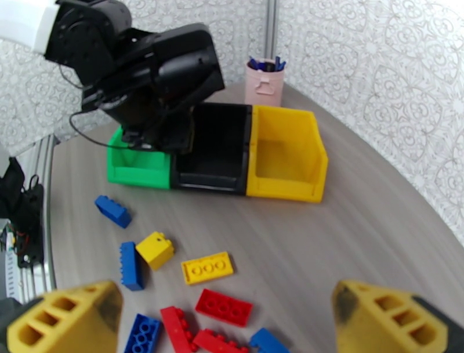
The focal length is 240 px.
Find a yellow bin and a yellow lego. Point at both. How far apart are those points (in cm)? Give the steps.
Yellow bin: at (289, 161), depth: about 46.2 cm
Yellow lego: at (214, 266), depth: about 31.1 cm
Offset in the image plane: about 20.3 cm
Depth offset = 46.2 - 31.1 = 15.1 cm
Distance = sqrt(offset in the image plane^2 + depth offset^2) = sqrt(20.3^2 + 15.1^2) = 25.3 cm
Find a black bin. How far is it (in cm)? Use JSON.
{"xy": [214, 166], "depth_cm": 44.9}
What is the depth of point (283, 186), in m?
0.374
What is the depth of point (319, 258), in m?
0.327
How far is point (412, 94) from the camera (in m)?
0.373
